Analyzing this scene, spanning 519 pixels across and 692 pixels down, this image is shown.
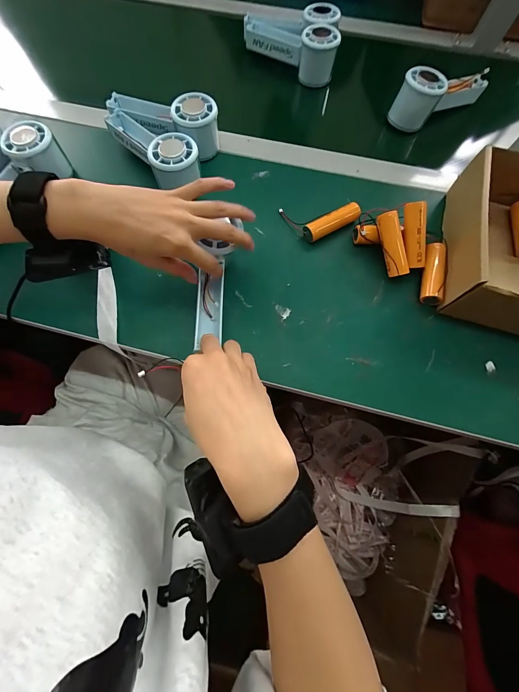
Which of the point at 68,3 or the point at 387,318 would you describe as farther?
the point at 68,3

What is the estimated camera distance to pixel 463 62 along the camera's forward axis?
1.619ft

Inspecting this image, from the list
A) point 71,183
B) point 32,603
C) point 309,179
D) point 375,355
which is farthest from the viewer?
point 309,179

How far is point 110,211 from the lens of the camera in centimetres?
22.2

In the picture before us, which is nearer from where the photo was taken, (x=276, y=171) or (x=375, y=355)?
(x=375, y=355)

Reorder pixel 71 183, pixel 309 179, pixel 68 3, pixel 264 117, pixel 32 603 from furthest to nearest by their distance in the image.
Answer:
pixel 264 117 > pixel 68 3 > pixel 309 179 > pixel 71 183 > pixel 32 603

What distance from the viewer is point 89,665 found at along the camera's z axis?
0.490 ft

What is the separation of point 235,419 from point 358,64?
73.6cm

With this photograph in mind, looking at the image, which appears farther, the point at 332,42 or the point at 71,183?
the point at 332,42

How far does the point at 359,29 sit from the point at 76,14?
22.52 inches

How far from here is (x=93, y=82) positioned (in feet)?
2.160

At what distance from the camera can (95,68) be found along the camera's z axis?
61.9 centimetres

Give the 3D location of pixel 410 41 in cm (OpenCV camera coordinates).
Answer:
(26.8, -54.8, 48.2)

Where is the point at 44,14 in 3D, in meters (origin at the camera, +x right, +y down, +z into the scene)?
(-0.466, -0.719, 0.542)

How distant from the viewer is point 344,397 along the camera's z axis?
314 millimetres

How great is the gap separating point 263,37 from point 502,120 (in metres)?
0.489

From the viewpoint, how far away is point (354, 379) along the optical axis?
0.318 metres

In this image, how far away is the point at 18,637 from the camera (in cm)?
15.2

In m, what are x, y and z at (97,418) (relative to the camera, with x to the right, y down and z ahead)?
(-0.215, 0.089, 0.396)

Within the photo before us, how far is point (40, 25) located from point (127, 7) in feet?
0.790

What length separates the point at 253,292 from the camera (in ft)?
1.112

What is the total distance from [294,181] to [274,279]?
0.149 meters
